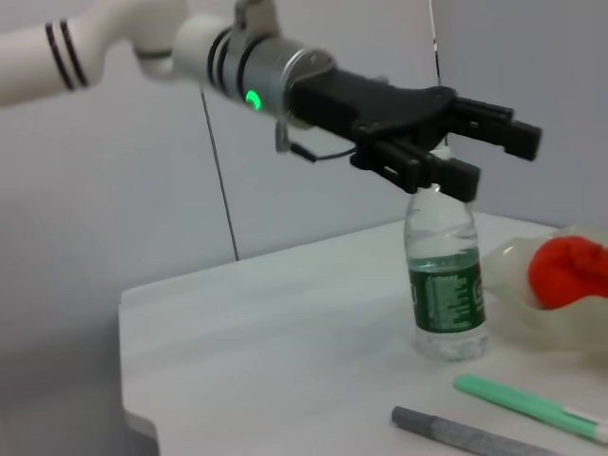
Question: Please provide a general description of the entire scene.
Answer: A white robotic arm with a black gripper extends over a white table set against pale grey panels. On the table are a clear labelled object standing upright, two slender items in green and dark grey, and a pale translucent dish holding something red.

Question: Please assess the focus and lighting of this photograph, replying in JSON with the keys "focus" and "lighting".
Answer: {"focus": "somewhat soft", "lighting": "even and diffuse"}

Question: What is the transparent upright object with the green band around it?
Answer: It is a plastic bottle.

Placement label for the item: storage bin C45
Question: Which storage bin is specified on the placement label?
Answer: Bin C45

Question: Verify: point 333,399 has smaller depth from the camera than the pale-green fruit plate @ 508,265. Answer yes or no.
Answer: Yes

